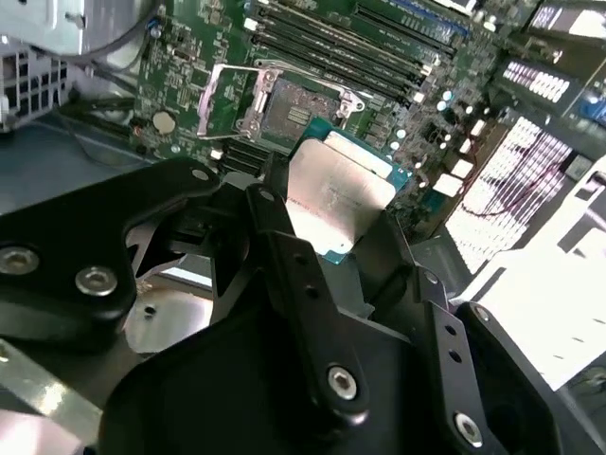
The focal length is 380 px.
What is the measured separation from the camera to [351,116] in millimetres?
341

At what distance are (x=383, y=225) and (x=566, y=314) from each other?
1.592 ft

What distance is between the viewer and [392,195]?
5.97 inches

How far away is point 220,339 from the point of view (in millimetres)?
70

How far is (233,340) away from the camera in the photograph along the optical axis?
71mm

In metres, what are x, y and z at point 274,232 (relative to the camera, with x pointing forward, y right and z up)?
(0.095, -0.007, -0.002)

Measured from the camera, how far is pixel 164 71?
324mm

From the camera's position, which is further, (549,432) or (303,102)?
(303,102)

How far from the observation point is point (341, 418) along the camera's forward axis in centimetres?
5.9

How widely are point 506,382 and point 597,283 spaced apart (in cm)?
49.2

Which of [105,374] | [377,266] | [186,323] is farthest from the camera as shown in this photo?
[186,323]

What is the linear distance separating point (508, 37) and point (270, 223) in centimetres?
29.0

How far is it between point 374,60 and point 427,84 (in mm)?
49

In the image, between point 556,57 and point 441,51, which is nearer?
point 556,57

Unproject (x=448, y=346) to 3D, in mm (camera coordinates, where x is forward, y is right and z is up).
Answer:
(88, 34, -29)

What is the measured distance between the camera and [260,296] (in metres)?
0.091

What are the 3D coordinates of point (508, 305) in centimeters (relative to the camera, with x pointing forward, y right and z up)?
(48.8, 27.2, -10.6)

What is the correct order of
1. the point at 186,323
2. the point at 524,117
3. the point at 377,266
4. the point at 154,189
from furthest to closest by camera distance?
the point at 186,323
the point at 524,117
the point at 377,266
the point at 154,189

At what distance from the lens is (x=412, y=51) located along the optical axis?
30.9cm

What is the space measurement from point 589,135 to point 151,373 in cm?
26.4

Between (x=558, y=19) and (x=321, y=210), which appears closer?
(x=321, y=210)

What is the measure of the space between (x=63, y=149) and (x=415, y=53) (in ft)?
1.025

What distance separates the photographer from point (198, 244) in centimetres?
10.8
